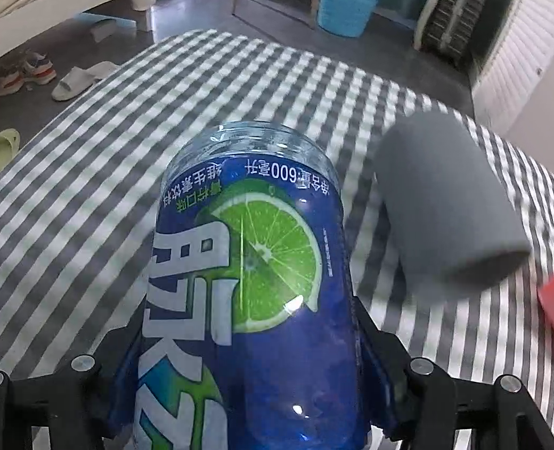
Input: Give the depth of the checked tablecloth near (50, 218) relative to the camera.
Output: 158 mm.
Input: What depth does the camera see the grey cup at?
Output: 134 mm.
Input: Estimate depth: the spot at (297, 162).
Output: 101 mm.
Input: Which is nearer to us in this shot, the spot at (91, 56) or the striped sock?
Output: I can't see the striped sock here.
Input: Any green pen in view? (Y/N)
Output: N.
